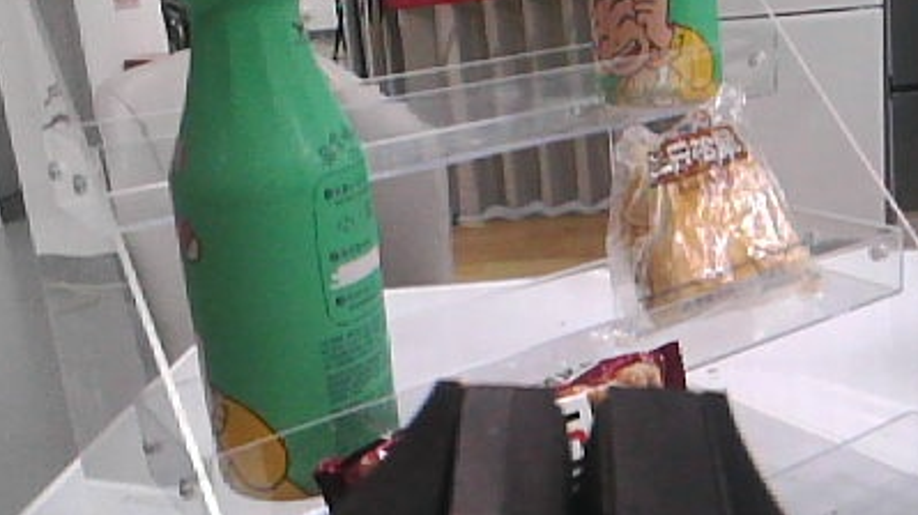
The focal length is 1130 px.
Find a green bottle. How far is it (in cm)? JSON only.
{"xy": [270, 180], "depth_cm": 36.4}
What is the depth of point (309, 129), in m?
0.372
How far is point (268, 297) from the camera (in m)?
0.373
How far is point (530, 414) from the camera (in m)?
0.111
